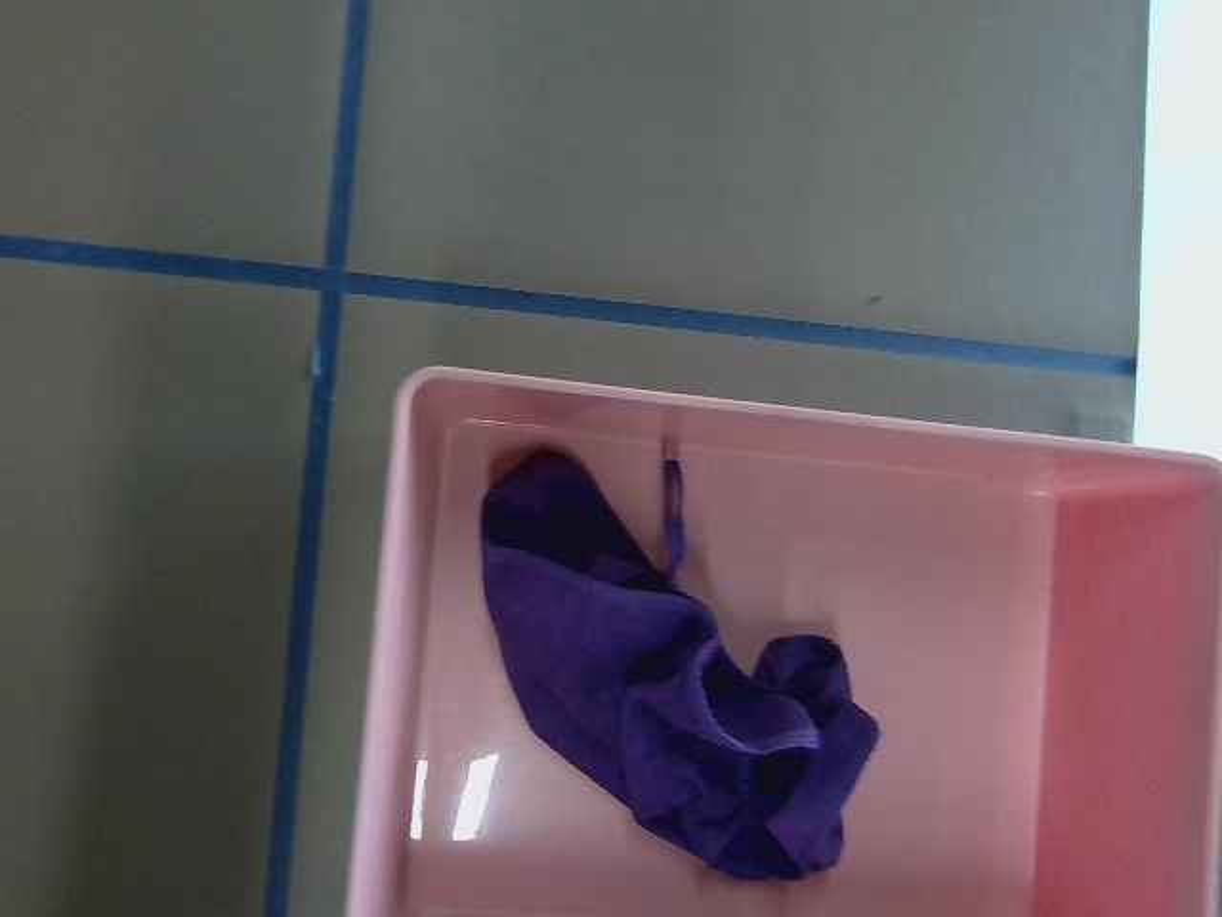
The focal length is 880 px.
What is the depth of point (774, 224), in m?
0.435
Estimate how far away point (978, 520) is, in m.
0.436
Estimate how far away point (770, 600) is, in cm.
42.6
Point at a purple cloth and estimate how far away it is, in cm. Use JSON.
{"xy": [669, 688], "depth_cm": 36.5}
